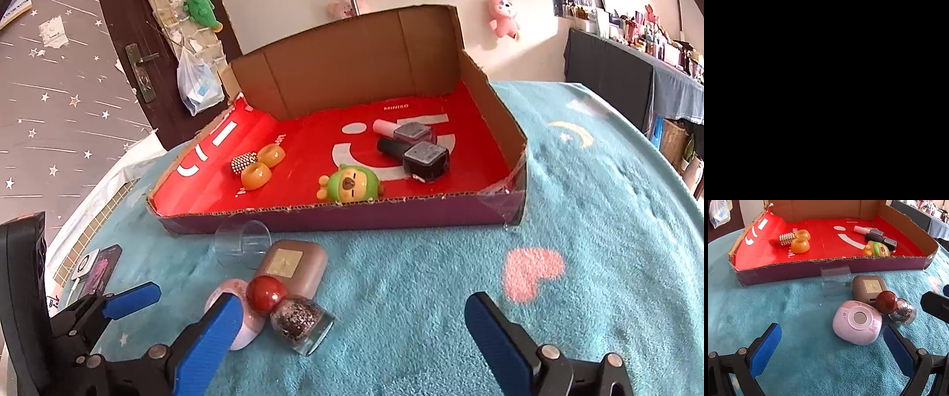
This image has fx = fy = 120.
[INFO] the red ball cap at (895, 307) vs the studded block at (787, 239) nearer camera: The red ball cap.
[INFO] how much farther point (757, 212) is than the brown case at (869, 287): 81.5 centimeters.
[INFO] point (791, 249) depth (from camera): 21.3 centimeters.
